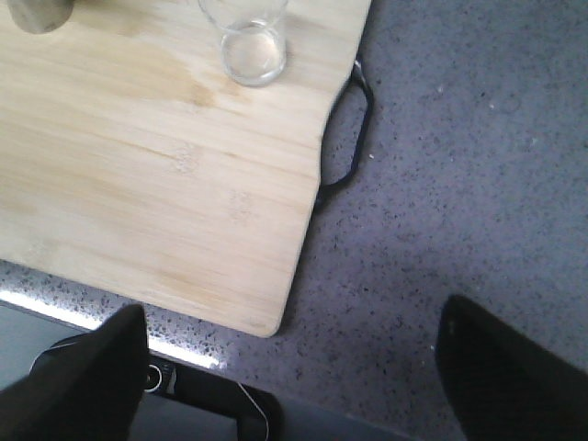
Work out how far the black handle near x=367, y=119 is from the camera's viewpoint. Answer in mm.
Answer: About 303 millimetres.
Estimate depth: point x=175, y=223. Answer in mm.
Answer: About 272 millimetres.
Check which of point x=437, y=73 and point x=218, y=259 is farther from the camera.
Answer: Point x=437, y=73.
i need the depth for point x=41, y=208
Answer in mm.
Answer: About 272 millimetres.
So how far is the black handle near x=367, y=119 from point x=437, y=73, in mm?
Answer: About 67 millimetres.
